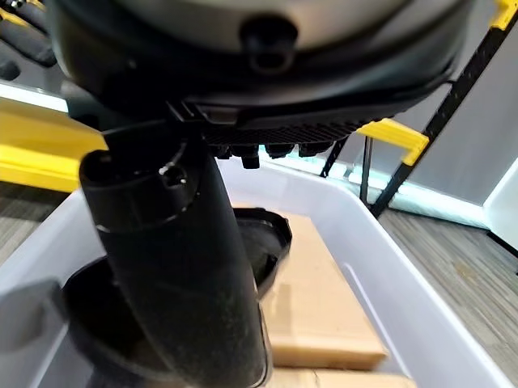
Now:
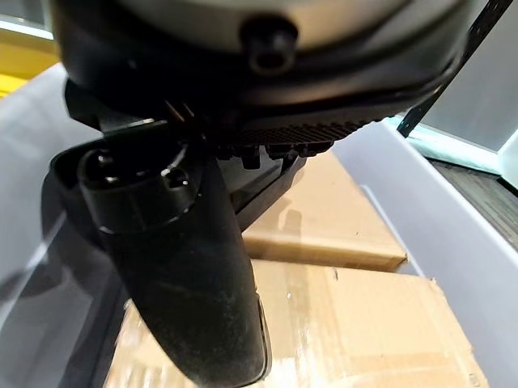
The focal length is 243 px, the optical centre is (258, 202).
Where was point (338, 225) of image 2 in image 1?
[321, 320]
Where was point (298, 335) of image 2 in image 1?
out of view
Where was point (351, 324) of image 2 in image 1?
out of view
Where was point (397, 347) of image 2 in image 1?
out of view
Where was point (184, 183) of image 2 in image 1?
on the gripper
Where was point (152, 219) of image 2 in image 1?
on the gripper
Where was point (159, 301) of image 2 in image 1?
on the gripper
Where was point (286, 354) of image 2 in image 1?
out of view
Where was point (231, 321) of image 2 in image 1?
on the gripper
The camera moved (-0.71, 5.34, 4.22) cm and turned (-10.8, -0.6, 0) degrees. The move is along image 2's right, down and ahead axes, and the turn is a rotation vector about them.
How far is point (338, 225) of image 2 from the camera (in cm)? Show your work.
In image 1: (321, 320)
Lens distortion: small
Without the rotation = (321, 320) rotated by (10.8, 0.6, 0) degrees = (319, 268)
Shift in y = 268 − 225 = 43 px
Pixels from centre = 268 − 202 = 66 px
Depth = (focal length × move down − pixels from centre × move ahead) ÷ shift = (243 × 5.34 − 66 × 4.22) ÷ 43 = (1297.62 − 278.52) ÷ 43 = 1019.1 ÷ 43 = 23.7 cm
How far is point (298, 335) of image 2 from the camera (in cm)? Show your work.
In image 1: out of view, so can't triangulate
Depth ≈ 14.6 cm
